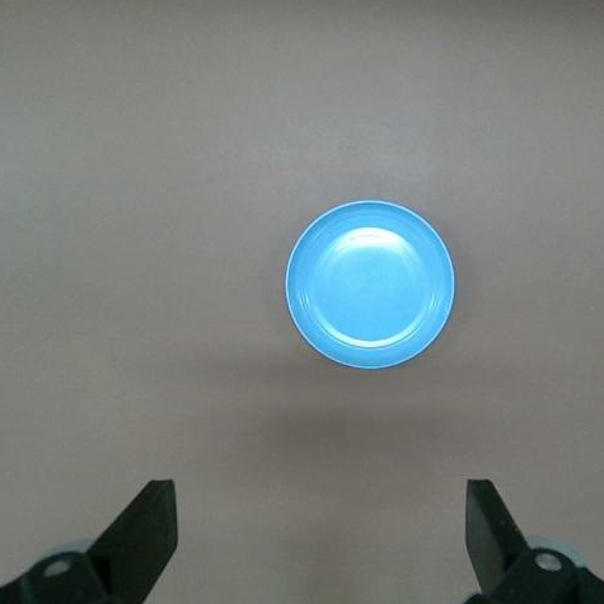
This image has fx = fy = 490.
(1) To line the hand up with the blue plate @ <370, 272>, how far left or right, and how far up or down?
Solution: right: 3 cm, up: 6 cm
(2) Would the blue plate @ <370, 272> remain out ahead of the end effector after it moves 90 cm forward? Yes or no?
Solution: no
